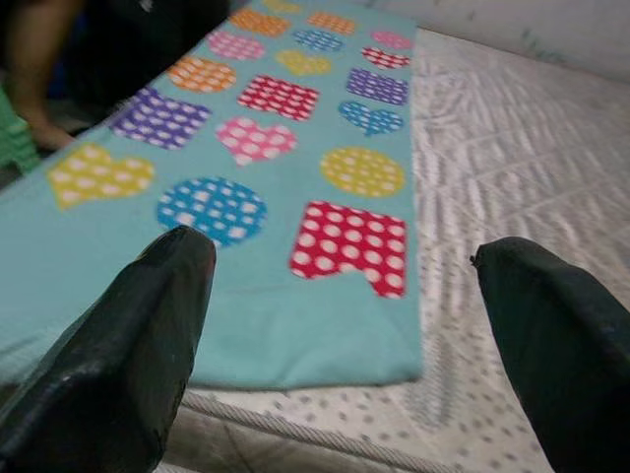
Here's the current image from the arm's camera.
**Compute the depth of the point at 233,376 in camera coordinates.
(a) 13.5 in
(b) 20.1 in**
(a)

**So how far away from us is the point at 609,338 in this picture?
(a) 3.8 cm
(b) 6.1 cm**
(b)

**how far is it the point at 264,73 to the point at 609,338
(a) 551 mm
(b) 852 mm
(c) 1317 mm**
(b)

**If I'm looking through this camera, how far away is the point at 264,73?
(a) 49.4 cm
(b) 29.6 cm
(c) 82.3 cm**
(c)

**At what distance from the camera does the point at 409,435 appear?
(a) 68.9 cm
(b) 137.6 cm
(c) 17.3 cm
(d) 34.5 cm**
(d)

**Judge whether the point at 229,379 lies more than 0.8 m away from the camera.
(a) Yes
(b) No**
(b)

